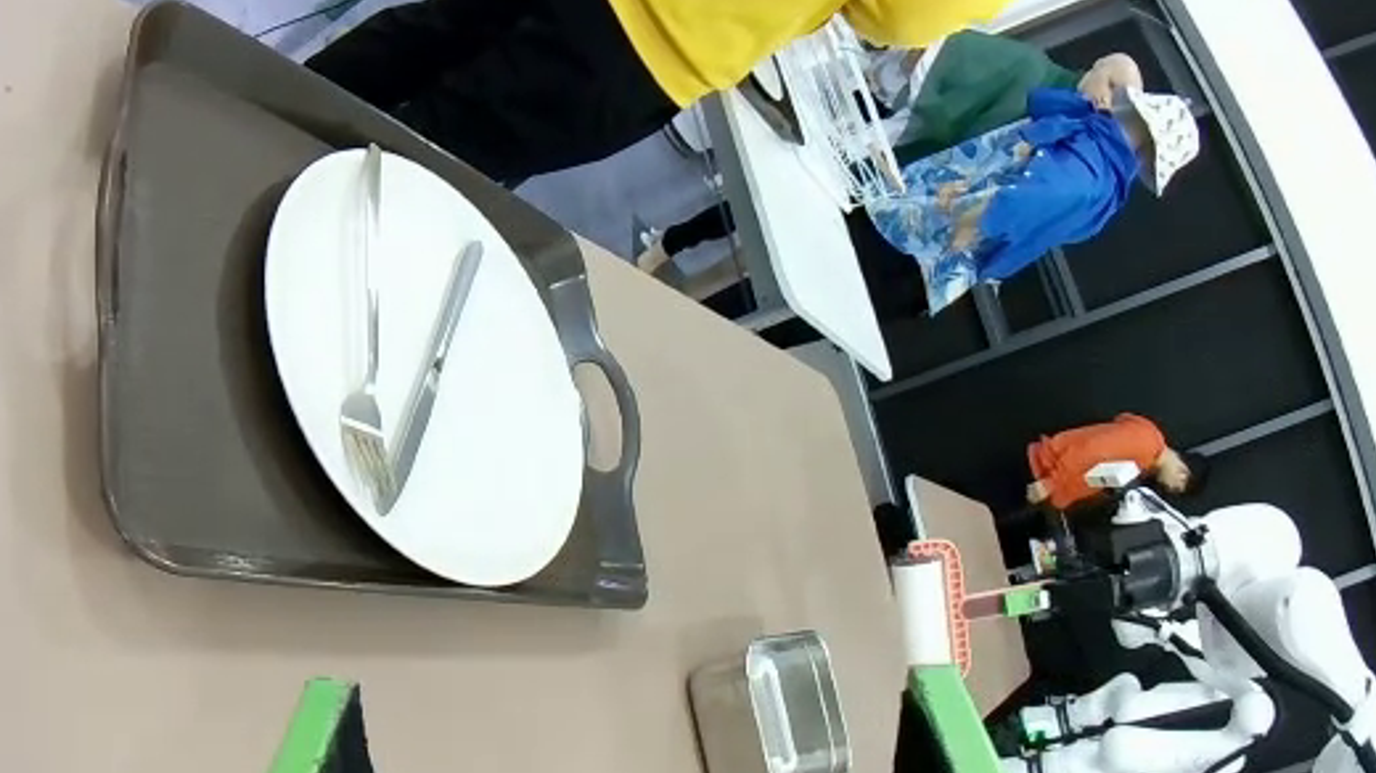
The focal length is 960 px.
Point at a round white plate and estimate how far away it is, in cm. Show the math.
Location: (490, 501)
Endpoints: (320, 162), (527, 576)
Span in the image = √((527 - 320)² + (576 - 162)²) = 463 px
True span ≈ 25.0 cm
Depth = focal length × true span / span in the image = 960 × 25.0 / 463 = 51.8 cm
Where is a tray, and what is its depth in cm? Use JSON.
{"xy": [218, 493], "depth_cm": 38.5}
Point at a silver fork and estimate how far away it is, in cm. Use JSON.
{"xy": [361, 414], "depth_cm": 46.2}
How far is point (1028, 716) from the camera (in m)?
2.519
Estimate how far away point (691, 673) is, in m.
0.687
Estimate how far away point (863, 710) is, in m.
1.010
